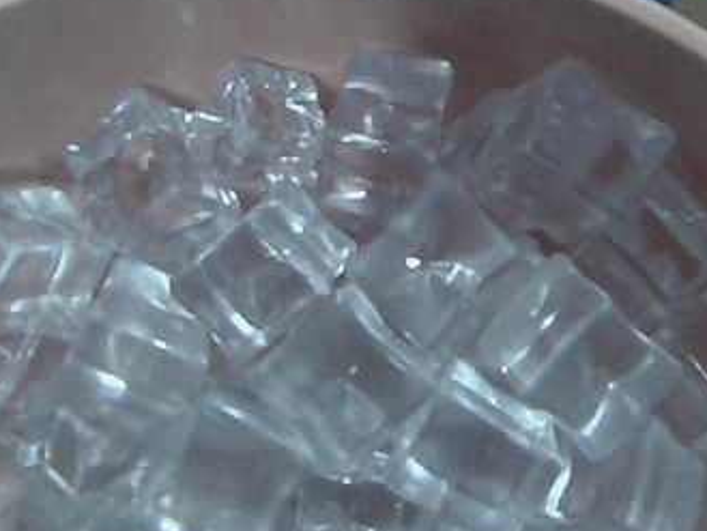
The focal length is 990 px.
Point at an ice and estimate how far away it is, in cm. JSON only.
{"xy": [256, 280], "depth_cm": 17.7}
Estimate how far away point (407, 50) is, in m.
0.177
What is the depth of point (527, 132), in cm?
17.0
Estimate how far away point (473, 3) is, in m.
0.148
